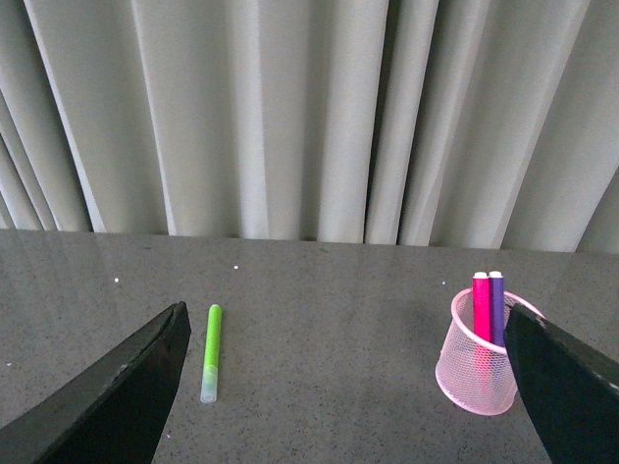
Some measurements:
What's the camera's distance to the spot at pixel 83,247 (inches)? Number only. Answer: 24.3
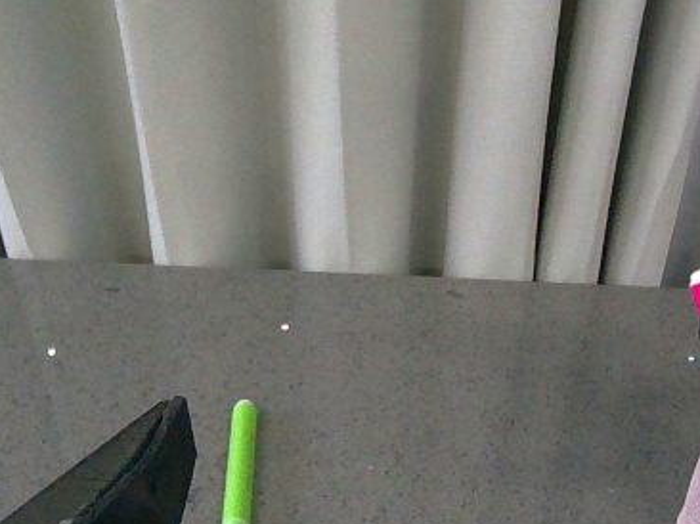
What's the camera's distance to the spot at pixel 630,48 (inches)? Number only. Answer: 21.0
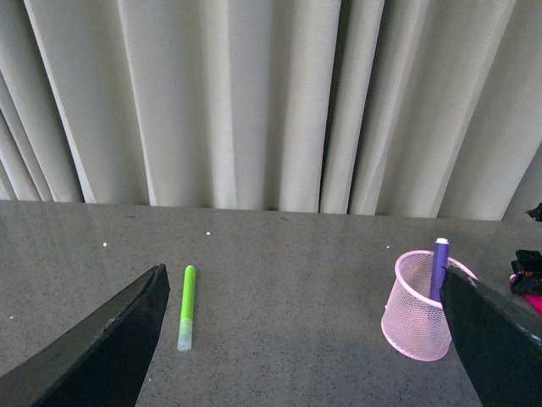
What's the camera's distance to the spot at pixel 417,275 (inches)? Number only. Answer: 16.8
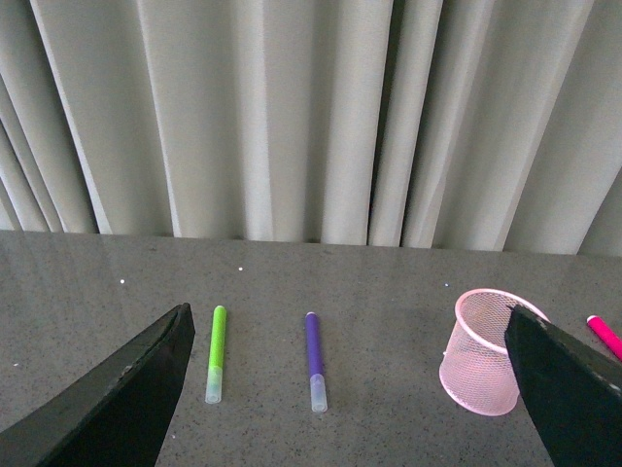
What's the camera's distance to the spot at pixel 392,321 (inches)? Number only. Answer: 20.0
